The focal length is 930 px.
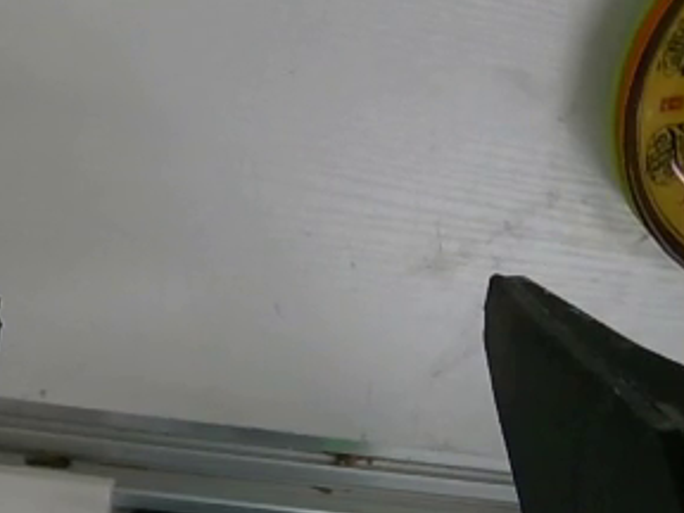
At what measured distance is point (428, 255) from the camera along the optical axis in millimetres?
375

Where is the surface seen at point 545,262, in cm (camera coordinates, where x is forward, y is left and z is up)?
(38.2, -8.1, -0.2)

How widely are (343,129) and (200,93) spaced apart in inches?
2.15

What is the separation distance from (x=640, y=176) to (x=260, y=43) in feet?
0.475

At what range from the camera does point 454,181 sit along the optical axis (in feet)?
1.184

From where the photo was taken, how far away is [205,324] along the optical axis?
379 millimetres

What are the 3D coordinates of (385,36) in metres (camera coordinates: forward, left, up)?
(0.332, -0.015, 0.079)

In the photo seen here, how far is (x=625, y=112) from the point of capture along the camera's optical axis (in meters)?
0.328

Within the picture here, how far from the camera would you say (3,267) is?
358mm

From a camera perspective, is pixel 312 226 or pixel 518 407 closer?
pixel 518 407

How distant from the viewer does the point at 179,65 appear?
12.92 inches

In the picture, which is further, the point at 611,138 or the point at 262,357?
the point at 262,357

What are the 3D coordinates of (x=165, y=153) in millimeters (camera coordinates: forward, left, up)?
(343, 66, 39)

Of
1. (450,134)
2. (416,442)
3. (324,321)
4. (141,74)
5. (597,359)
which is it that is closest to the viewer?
(597,359)

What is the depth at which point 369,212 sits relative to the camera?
363 mm

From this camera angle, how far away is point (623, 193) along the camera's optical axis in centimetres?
37.1

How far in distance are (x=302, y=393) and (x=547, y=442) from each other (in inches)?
11.20

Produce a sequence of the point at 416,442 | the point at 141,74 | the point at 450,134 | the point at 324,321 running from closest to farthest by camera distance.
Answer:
the point at 141,74 → the point at 450,134 → the point at 324,321 → the point at 416,442

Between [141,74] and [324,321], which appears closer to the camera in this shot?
[141,74]

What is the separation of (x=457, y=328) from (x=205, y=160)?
127 millimetres

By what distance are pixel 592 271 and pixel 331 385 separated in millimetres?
117

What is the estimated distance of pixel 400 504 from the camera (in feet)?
1.421
